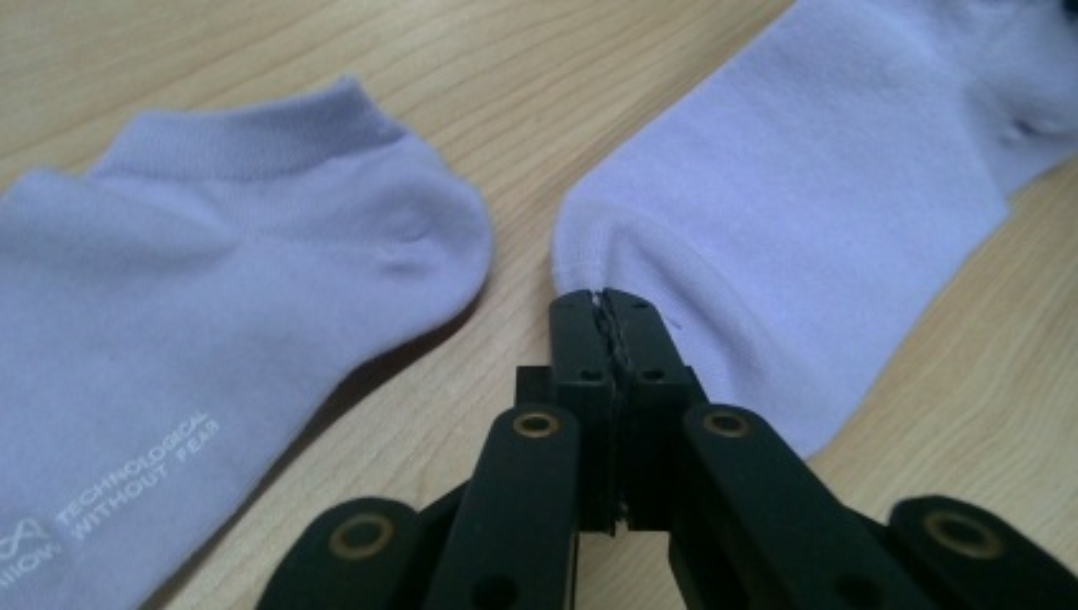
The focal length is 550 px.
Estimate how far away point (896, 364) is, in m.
0.141
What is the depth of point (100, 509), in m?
0.105
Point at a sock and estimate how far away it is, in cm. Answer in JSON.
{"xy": [263, 245], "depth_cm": 12.8}
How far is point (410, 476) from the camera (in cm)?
11.8
